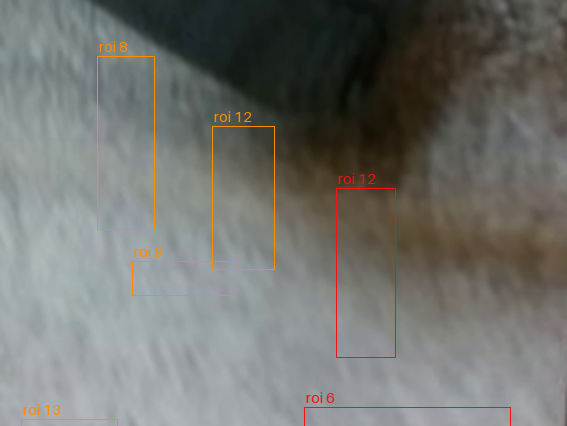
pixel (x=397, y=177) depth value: 0.18 m
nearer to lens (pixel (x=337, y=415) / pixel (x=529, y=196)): pixel (x=529, y=196)
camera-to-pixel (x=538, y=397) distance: 0.18 m
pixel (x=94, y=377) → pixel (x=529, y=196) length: 0.09 m
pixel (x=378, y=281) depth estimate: 0.18 m
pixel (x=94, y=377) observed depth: 0.21 m
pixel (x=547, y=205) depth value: 0.17 m
